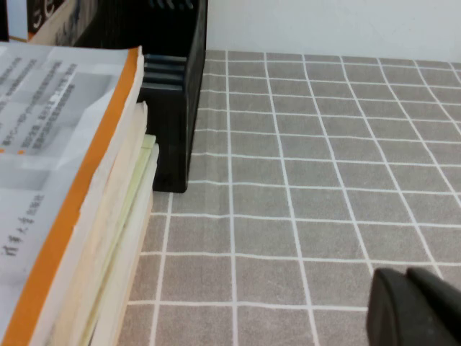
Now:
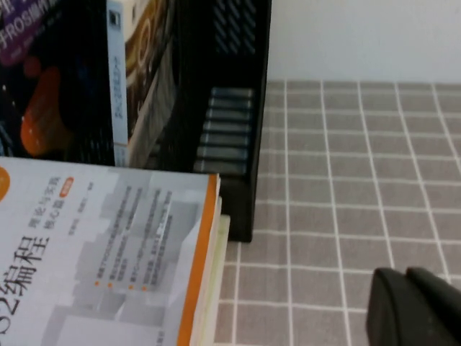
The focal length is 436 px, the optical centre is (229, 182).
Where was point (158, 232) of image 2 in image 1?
[52, 99]
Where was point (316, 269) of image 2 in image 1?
[264, 216]
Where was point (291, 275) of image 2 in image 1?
[234, 225]
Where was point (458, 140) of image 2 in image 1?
[408, 104]
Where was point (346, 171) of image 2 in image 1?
[295, 129]
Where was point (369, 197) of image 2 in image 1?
[320, 150]
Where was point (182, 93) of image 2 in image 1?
[105, 19]
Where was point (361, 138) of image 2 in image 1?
[308, 100]
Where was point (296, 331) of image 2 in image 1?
[241, 280]
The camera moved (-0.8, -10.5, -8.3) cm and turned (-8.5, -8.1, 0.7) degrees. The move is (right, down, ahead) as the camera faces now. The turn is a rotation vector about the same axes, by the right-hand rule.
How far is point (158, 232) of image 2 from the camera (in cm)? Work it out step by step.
In image 1: (52, 99)
Lens distortion: small
Without the rotation = (52, 99) rotated by (8.5, 8.1, -0.7) degrees = (114, 37)
Parallax in y = 37 − 232 = -195 px
Pixels from centre = 37 − 182 = -145 px
Depth = (focal length × move down − pixels from centre × move ahead) / parallax = (436 × (-10.5) − (-145) × (-8.3)) / (-195) = (-4578 − 1203.5) / (-195) = -5781.5 / (-195) = 29.6 cm
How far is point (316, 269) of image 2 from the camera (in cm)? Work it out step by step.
In image 1: (264, 216)
Lens distortion: small
Without the rotation = (264, 216) rotated by (8.5, 8.1, -0.7) degrees = (327, 150)
Parallax in y = 150 − 269 = -119 px
Pixels from centre = 150 − 182 = -32 px
Depth = (focal length × move down − pixels from centre × move ahead) / parallax = (436 × (-10.5) − (-32) × (-8.3)) / (-119) = (-4578 − 265.6) / (-119) = -4843.6 / (-119) = 40.7 cm
